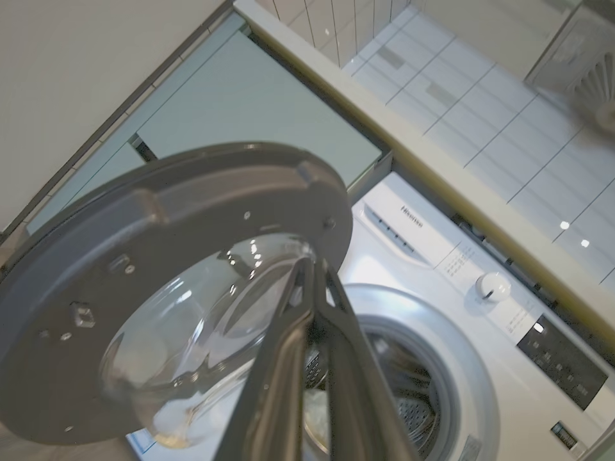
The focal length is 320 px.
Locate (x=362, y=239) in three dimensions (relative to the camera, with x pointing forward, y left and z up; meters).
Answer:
(0.634, -0.112, -0.019)

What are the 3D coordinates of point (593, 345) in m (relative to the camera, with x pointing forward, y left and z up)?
(0.530, -0.510, -0.206)

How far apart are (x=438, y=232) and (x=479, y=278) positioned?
0.111 metres

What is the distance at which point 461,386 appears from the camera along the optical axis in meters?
0.556

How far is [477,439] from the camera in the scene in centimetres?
54.0

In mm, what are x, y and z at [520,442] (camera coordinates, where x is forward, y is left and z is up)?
(509, -360, -359)

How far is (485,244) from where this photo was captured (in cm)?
59.9

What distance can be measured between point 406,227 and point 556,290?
0.284m

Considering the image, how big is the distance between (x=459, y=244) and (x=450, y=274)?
0.062m

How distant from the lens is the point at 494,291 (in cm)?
55.9

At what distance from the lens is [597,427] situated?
1.599ft

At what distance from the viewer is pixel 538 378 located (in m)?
0.523

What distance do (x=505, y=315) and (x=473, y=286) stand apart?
73mm

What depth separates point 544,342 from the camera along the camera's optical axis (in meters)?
0.535

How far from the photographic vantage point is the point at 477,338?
55.6cm

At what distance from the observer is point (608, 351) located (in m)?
0.524

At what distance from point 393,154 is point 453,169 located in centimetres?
12.2

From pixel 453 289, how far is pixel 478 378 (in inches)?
6.32
